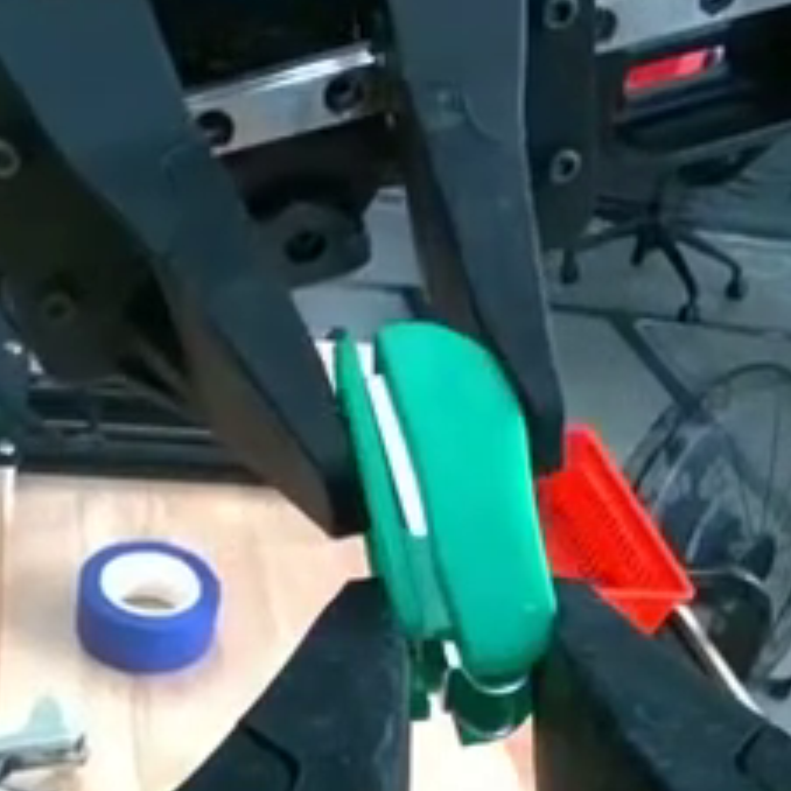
(1) How far into the scene is the blue tape roll at (145, 582), counting from the camera?
Solution: around 50.2 centimeters
(2) Would a 11 centimeters slot accommodate the blue tape roll at (145, 582) widthwise?
Solution: yes
